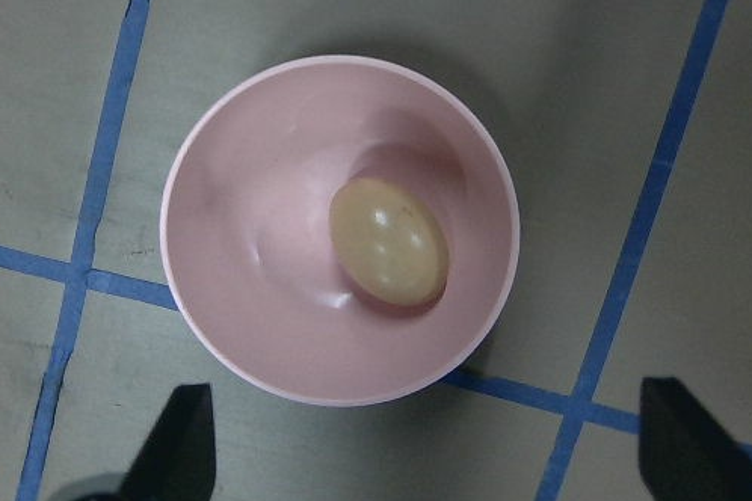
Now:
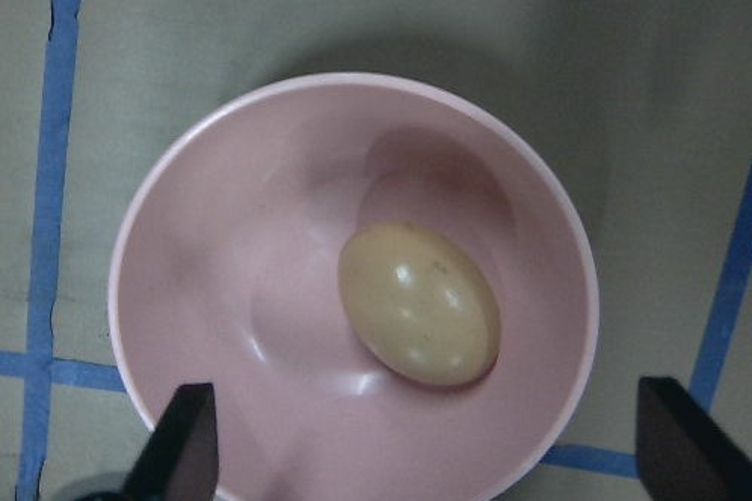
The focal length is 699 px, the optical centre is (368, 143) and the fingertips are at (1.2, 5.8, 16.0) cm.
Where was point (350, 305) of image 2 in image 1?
[336, 237]
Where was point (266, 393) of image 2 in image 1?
[263, 301]
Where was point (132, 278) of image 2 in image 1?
[176, 201]
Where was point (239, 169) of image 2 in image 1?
[263, 126]
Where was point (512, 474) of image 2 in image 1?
[436, 372]
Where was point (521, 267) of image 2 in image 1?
[468, 223]
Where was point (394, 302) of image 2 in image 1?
[371, 236]
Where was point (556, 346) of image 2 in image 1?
[485, 282]
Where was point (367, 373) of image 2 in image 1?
[342, 296]
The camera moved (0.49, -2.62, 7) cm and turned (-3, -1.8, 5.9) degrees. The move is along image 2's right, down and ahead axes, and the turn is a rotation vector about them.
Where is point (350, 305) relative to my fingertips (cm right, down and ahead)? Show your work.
In image 1: (336, 237)
Lens distortion: small
Without the rotation = (336, 237) rotated by (3, 1.8, -5.9) degrees = (366, 202)
Shift in y = 202 - 305 = -103 px
Pixels from centre = 202 - 143 = 59 px
Depth = (focal length * move down - pixels from centre * move ahead) / shift = (699 * (-2.62) - 59 * 7) / (-103) = (-1831.38 - 413) / (-103) = -2244.38 / (-103) = 21.8 cm
Right of the camera = (x - centre x) * depth / focal length = (350 - 368) * 21.8 / 699 = -0.6 cm
Down from the camera = (y - centre y) * depth / focal length = (305 - 143) * 21.8 / 699 = 5.1 cm
From the fingertips = (right, down, depth) - fingertips = (-0.6, 5.1, 21.8) - (1.2, 5.8, 16.0) = (-1.8, -0.7, 5.8) cm
Would closing now pinch that exact spot? no
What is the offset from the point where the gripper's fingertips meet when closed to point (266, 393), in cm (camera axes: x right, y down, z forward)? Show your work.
In image 1: (263, 301)
Lens distortion: small
Without the rotation = (263, 301) rotated by (3, 1.8, -5.9) degrees = (301, 271)
Shift in y = 271 - 393 = -122 px
Pixels from centre = 271 - 143 = 128 px
Depth = (focal length * move down - pixels from centre * move ahead) / shift = (699 * (-2.62) - 128 * 7) / (-122) = (-1831.38 - 896) / (-122) = -2727.38 / (-122) = 22.4 cm
Right of the camera = (x - centre x) * depth / focal length = (266 - 368) * 22.4 / 699 = -3.3 cm
Down from the camera = (y - centre y) * depth / focal length = (393 - 143) * 22.4 / 699 = 8.0 cm
From the fingertips = (right, down, depth) - fingertips = (-3.3, 8.0, 22.4) - (1.2, 5.8, 16.0) = (-4.5, 2.2, 6.4) cm
Would closing now pinch that exact spot? no
